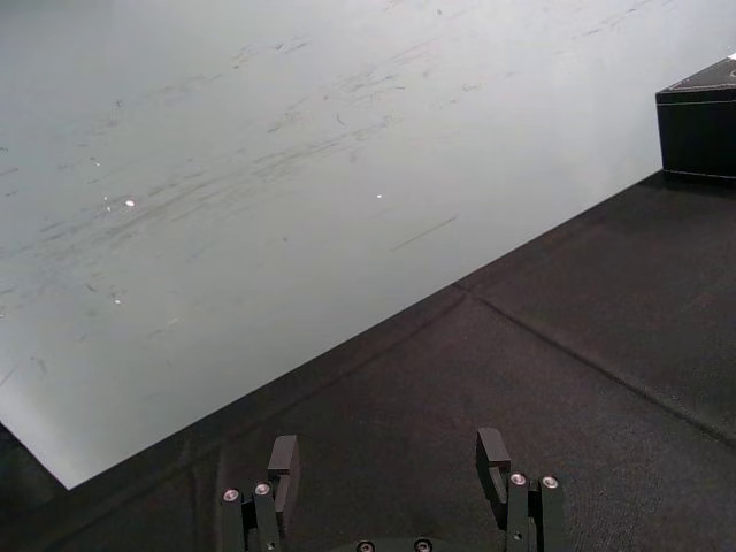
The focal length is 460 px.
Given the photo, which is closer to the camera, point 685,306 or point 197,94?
point 685,306

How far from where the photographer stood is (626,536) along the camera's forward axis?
0.231m

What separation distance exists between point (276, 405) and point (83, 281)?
1.086 feet

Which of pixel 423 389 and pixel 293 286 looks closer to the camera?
pixel 423 389

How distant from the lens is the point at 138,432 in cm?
66.7

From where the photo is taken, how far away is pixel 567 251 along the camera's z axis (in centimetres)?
53.8

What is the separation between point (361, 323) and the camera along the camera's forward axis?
2.269ft

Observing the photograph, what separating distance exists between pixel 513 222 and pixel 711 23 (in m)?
0.446

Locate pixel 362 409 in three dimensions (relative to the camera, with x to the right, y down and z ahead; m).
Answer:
(-0.009, 0.128, 0.435)

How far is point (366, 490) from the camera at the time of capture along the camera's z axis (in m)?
0.345

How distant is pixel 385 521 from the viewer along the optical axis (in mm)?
312

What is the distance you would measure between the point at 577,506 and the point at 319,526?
18.0cm

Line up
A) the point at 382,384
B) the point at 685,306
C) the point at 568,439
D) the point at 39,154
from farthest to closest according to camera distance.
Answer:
the point at 39,154 > the point at 382,384 > the point at 685,306 > the point at 568,439

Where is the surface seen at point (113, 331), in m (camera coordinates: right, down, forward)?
(-0.359, 0.077, 0.630)

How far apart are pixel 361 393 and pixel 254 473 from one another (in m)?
0.124

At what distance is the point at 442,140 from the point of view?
0.647 metres

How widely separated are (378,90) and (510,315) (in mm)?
350

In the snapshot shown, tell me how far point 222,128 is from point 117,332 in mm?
318

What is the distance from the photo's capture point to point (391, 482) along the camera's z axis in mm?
342

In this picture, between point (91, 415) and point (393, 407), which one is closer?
point (393, 407)

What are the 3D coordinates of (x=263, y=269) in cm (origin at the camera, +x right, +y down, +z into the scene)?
(-15.2, -0.9, 64.4)

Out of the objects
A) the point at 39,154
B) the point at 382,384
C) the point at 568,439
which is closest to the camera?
the point at 568,439

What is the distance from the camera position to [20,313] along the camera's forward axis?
60.7cm
